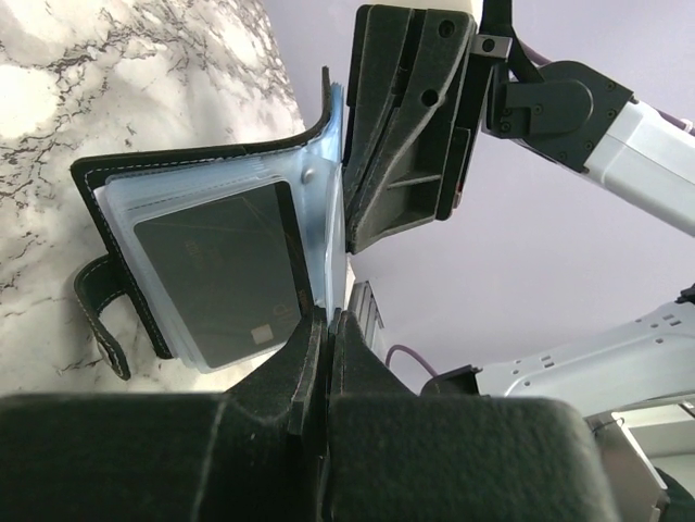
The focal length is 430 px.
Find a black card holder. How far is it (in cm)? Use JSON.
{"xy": [106, 280], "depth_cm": 17.7}
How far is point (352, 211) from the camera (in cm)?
17.8
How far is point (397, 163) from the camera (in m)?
0.198
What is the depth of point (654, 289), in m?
0.642
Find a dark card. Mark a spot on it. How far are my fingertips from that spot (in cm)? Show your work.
Where the fingertips would meet: at (331, 320), depth ≈ 14.9 cm
Dark card: at (225, 256), depth ≈ 16.1 cm
Ahead = object depth − fingertip depth = 16.1 − 14.9 = 1.2 cm
Right of the fingertips ≈ -4.1 cm
Down from the fingertips ≈ -2.3 cm
Total distance = √(ahead² + right² + down²) = √(1.2² + (-4.1)² + (-2.3)²) = 4.9 cm
